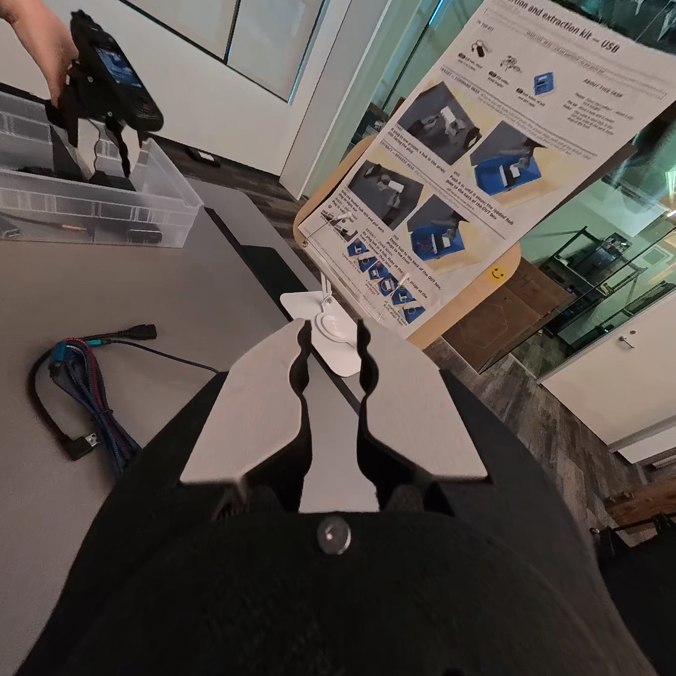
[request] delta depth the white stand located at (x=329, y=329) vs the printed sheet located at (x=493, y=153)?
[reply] ~205 mm
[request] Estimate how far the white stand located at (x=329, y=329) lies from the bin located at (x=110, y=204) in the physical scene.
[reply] ~397 mm
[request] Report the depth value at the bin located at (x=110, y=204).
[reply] ~398 mm
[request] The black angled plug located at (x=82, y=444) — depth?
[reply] ~264 mm
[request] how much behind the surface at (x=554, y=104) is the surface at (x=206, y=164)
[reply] ~2336 mm
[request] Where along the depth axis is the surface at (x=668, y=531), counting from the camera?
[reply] ~521 mm
